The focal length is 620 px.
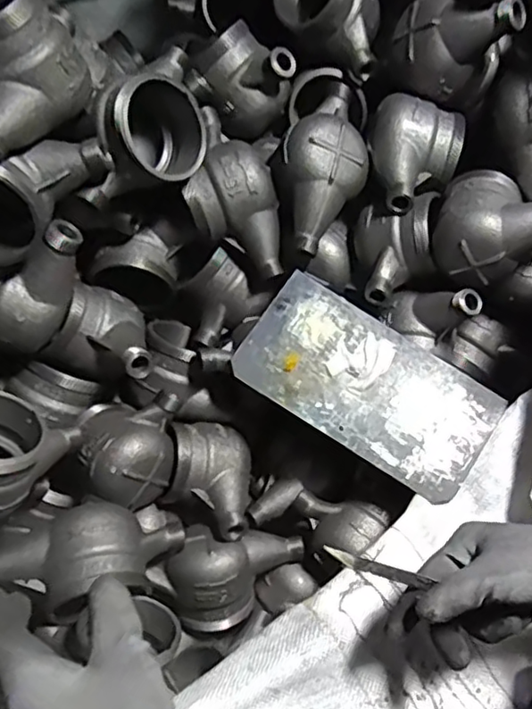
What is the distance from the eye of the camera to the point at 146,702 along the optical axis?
1.001ft

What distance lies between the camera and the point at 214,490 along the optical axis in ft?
1.98

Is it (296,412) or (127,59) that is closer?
(296,412)

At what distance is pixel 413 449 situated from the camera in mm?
550

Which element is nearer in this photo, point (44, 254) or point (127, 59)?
point (44, 254)

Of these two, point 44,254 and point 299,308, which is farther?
point 299,308

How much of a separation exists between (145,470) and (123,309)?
15.0 cm

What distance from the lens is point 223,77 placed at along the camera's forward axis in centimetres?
62.3

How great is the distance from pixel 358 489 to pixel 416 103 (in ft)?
1.21

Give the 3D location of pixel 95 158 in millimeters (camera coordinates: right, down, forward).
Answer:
(-122, -143, 514)

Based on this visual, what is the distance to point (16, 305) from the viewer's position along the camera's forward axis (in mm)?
549

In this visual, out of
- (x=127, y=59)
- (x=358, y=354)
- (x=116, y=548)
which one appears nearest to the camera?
(x=116, y=548)

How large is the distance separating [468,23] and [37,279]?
0.42 metres

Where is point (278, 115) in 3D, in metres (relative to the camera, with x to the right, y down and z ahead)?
(0.018, -0.234, 0.650)

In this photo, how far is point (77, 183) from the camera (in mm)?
525

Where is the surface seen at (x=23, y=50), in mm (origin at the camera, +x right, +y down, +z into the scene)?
(-156, -201, 478)

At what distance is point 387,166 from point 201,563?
1.315ft

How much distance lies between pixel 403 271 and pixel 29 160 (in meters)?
0.32

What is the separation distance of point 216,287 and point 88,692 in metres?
0.40

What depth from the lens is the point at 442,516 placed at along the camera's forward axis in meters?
0.53

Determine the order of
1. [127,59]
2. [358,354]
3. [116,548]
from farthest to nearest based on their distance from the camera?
[127,59] > [358,354] > [116,548]

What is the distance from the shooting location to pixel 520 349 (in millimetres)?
663

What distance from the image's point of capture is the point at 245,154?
588 mm
